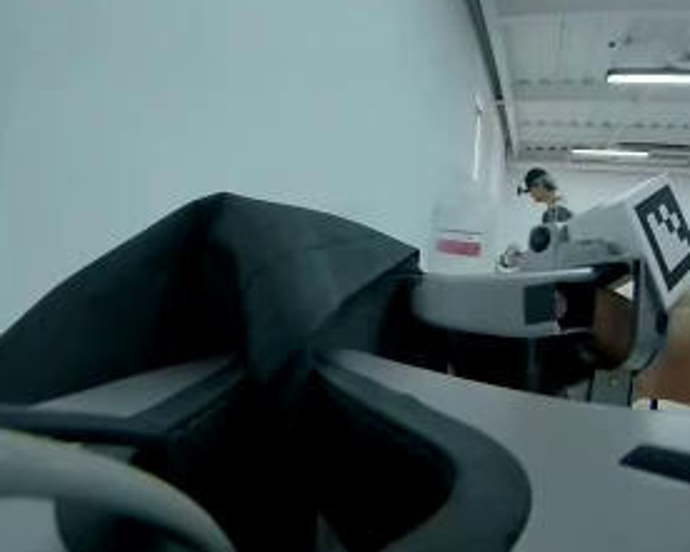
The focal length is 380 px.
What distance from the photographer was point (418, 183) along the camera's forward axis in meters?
1.361

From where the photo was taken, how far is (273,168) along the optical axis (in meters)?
0.594

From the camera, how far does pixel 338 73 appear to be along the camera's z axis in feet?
2.377

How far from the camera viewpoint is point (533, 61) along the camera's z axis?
302.0cm

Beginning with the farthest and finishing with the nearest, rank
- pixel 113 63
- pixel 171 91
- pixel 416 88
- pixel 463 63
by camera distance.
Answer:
1. pixel 463 63
2. pixel 416 88
3. pixel 171 91
4. pixel 113 63

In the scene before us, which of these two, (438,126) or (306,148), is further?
(438,126)

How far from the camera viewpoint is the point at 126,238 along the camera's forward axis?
37.9 centimetres

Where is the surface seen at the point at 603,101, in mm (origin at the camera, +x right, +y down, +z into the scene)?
(2775, -1618, 3376)

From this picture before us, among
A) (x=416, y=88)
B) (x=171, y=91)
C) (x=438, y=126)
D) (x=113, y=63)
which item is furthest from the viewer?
(x=438, y=126)

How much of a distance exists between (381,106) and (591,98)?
368.4 cm

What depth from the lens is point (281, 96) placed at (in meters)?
0.573

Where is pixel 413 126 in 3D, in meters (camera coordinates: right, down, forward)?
(0.250, -0.502, 1.234)

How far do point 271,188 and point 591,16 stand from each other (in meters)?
2.656

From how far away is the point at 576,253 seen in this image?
0.225 meters

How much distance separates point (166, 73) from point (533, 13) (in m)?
2.638

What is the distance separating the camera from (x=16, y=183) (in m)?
0.255

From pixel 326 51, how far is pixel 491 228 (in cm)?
109.5

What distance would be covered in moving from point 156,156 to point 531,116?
5.064m

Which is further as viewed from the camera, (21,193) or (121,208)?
(121,208)

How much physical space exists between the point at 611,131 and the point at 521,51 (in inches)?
99.39

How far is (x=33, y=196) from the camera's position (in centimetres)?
27.4

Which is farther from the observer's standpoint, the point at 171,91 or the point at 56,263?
the point at 171,91

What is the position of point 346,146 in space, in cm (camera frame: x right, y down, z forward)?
(0.9, -28.7, 81.1)
